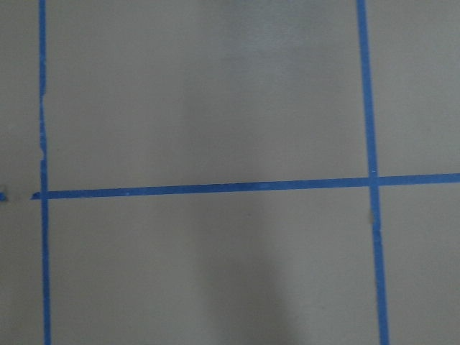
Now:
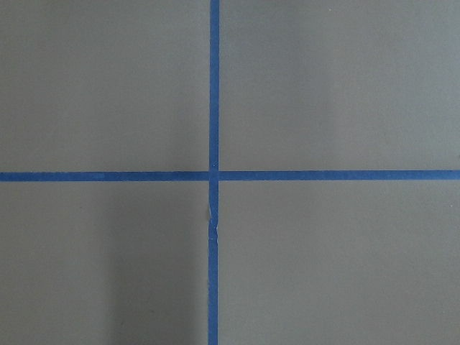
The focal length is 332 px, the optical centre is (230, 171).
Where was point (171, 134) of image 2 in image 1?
[329, 144]
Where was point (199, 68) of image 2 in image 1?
[352, 80]
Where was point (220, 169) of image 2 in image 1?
[379, 175]
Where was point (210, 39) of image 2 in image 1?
[361, 51]
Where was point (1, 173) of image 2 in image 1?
[177, 189]
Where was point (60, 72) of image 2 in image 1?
[221, 95]
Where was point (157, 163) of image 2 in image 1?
[317, 172]
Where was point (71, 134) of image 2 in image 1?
[236, 150]
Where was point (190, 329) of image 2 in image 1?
[360, 324]
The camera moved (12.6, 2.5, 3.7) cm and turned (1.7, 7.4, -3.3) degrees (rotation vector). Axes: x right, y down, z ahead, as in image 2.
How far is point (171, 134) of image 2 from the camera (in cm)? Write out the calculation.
In image 1: (329, 144)
Lens distortion: small
Corrected for the turn = (329, 144) rotated by (-1.7, -7.4, 3.3) degrees = (285, 159)
Shift in x = 285 − 171 = 114 px
Pixels from centre = 285 − 230 = 55 px
Depth = (focal length × move right − pixels from centre × move ahead) / shift = (332 × 12.6 − 55 × 3.7) / 114 = (4183.2 − 203.5) / 114 = 3979.7 / 114 = 34.9 cm
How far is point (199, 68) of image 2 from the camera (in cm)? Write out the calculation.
In image 1: (352, 80)
Lens distortion: small
Corrected for the turn = (352, 80) rotated by (-1.7, -7.4, 3.3) degrees = (309, 99)
Shift in x = 309 − 199 = 110 px
Pixels from centre = 309 − 230 = 79 px
Depth = (focal length × move right − pixels from centre × move ahead) / shift = (332 × 12.6 − 79 × 3.7) / 110 = (4183.2 − 292.3) / 110 = 3890.9 / 110 = 35.4 cm
